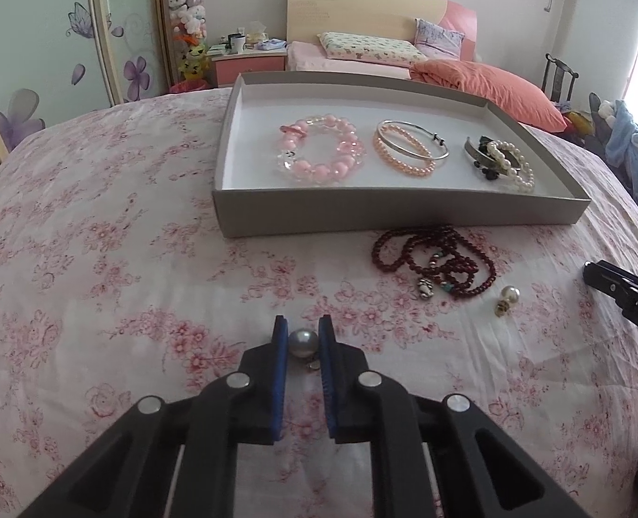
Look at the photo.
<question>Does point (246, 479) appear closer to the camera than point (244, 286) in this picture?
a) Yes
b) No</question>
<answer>a</answer>
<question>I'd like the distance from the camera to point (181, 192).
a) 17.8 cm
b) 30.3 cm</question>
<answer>a</answer>
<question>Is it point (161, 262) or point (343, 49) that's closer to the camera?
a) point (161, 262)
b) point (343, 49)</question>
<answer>a</answer>
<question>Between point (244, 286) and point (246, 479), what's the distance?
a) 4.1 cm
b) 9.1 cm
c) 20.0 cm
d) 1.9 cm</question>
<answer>b</answer>
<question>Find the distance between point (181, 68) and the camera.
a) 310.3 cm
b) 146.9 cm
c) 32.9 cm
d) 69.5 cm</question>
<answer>b</answer>
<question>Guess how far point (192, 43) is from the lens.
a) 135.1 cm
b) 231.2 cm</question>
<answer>a</answer>
